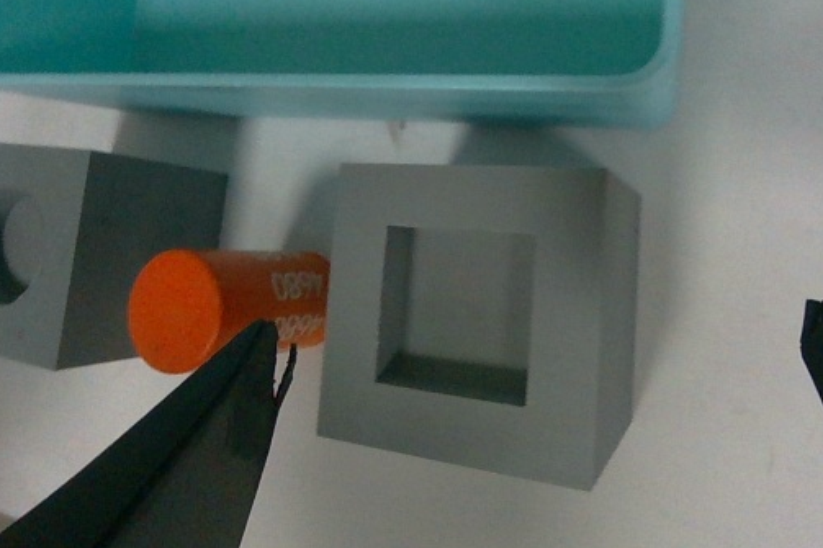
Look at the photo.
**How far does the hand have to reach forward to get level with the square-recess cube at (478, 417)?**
Around 5.2cm.

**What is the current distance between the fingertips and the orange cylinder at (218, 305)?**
Around 16.5cm.

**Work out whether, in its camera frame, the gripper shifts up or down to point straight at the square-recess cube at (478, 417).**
Down.

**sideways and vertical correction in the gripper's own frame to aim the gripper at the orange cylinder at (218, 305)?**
9.6cm to the left / 8.7cm down.

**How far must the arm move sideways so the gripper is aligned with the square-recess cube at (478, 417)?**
0.3cm to the left.

